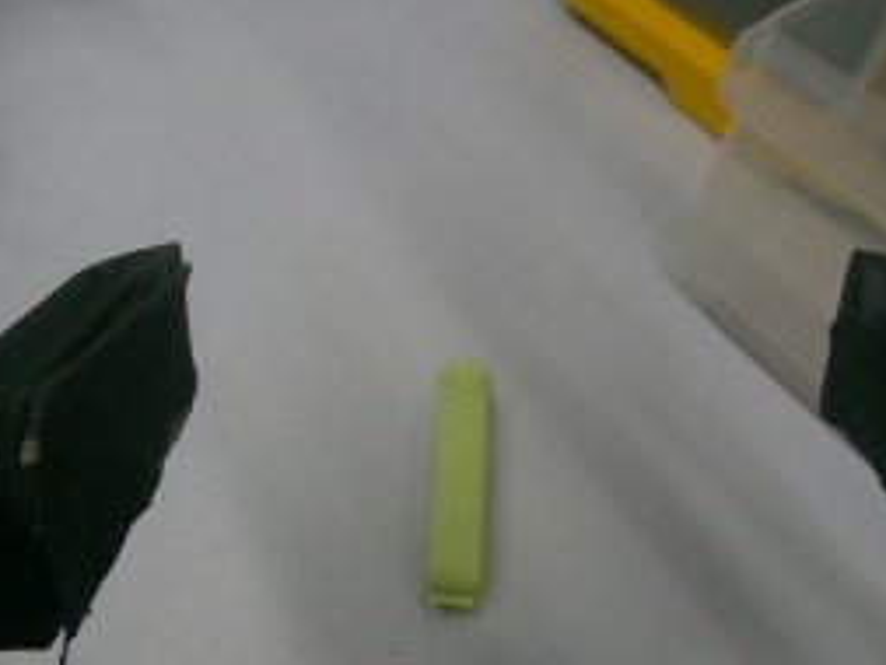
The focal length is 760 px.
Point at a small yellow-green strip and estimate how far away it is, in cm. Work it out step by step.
Position in the image: (460, 498)
Edges: (454, 607), (463, 359)
Span in pixels = sqrt((463 - 454)^2 + (607 - 359)^2) = 248 px
Actual span ≈ 6.7 cm
Depth = focal length * actual span / span in pixels = 760 * 6.7 / 248 = 20.5 cm
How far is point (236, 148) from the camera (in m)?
0.280
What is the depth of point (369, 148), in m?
0.281
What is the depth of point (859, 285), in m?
0.083
